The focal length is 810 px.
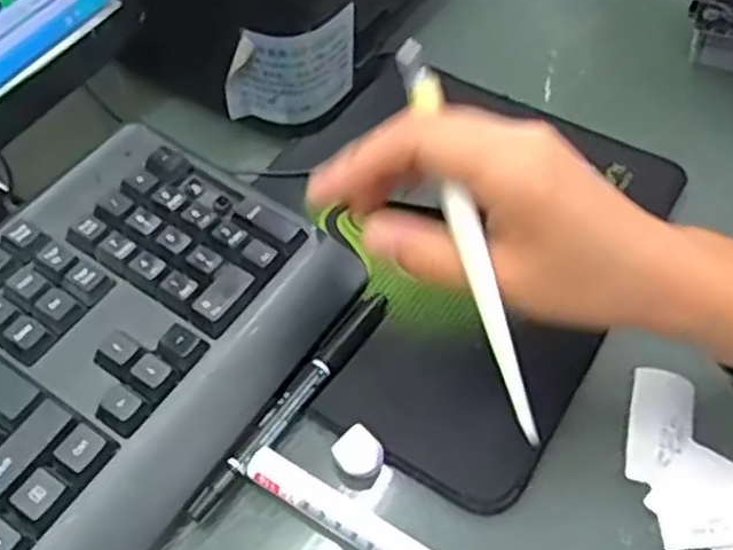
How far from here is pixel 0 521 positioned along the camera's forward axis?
31.1cm

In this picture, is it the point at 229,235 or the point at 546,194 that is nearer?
the point at 546,194

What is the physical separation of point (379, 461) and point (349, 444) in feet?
0.05

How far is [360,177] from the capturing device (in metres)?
0.30

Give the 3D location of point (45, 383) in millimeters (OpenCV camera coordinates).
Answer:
(-140, 47, 346)

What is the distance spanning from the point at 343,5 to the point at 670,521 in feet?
1.00

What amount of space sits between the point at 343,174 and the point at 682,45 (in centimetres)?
33.2

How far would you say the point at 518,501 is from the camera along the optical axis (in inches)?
13.90

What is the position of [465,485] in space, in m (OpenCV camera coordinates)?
(0.043, 0.092, 0.355)

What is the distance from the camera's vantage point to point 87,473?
32.8cm

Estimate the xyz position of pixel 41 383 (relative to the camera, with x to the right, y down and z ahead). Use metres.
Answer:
(-0.142, 0.047, 0.345)

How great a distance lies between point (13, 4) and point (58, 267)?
12.6 cm

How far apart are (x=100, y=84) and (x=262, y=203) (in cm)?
19.0

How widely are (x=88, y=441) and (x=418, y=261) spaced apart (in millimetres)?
157

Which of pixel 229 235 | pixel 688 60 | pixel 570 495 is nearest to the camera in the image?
pixel 570 495

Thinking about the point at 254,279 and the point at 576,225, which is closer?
the point at 576,225

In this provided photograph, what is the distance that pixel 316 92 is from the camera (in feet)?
1.52

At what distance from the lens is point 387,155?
0.965 ft

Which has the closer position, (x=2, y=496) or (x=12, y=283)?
(x=2, y=496)

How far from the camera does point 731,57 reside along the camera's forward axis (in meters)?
0.53

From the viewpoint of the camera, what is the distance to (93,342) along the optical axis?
360 mm

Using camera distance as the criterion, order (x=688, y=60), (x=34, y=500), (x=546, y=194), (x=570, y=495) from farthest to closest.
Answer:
(x=688, y=60), (x=570, y=495), (x=34, y=500), (x=546, y=194)

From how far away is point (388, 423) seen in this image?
1.211 feet
